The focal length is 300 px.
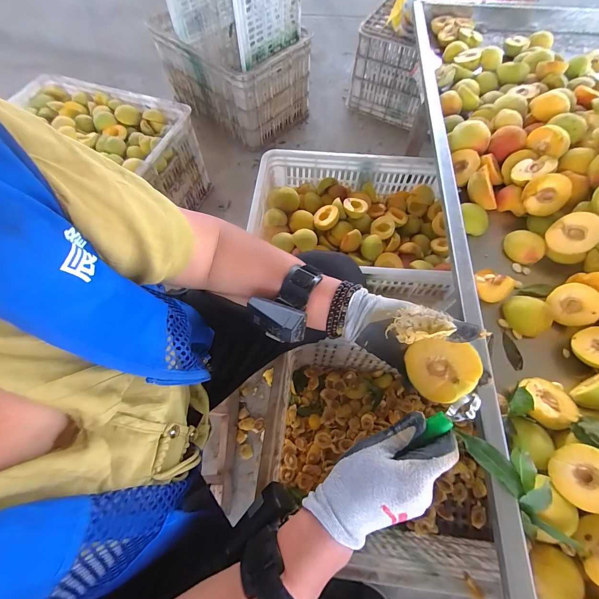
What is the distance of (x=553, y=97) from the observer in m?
0.56

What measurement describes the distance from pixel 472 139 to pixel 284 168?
466 mm

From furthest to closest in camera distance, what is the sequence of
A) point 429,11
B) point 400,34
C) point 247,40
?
1. point 400,34
2. point 247,40
3. point 429,11

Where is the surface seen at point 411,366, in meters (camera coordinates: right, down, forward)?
(0.120, 0.072, 0.323)

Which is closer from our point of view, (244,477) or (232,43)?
(244,477)

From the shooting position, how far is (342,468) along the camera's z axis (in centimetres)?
26.2

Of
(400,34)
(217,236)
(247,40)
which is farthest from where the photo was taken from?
(400,34)

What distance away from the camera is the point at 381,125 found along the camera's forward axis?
1.28 meters

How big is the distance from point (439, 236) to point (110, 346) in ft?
2.54

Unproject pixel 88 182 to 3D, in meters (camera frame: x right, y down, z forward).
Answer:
(-0.149, -0.082, 0.213)

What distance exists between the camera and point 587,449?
0.31 meters

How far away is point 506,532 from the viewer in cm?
29.9

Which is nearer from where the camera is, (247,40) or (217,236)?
(217,236)

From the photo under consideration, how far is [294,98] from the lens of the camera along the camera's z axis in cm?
120.1

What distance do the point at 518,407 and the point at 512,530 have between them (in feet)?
0.40

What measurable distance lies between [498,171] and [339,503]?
59.1 cm

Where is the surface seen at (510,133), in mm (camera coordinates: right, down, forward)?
(379, -297, 543)

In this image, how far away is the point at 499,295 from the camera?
17.41 inches

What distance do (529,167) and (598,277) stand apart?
0.706 feet

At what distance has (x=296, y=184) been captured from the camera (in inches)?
34.35

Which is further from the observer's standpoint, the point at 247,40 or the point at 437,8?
the point at 247,40

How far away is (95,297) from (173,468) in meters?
0.17

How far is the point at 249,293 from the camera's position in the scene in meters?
0.36
